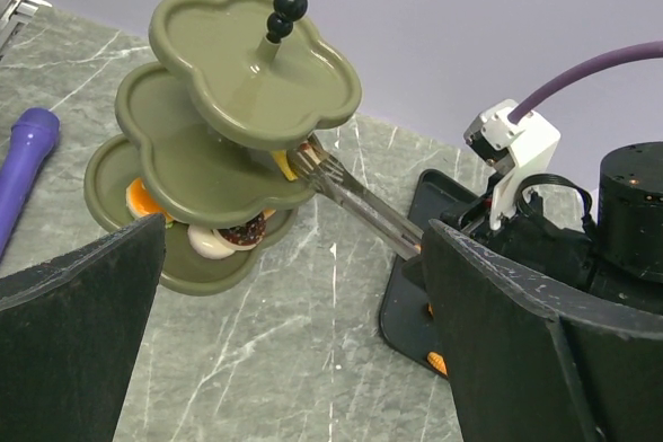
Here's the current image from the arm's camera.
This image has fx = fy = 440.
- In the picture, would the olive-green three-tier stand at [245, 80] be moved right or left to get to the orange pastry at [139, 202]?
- Left.
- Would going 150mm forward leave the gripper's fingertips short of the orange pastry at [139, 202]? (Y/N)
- Y.
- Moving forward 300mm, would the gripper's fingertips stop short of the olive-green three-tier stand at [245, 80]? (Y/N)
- N.
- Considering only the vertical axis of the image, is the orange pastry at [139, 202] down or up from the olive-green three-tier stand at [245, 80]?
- Down.
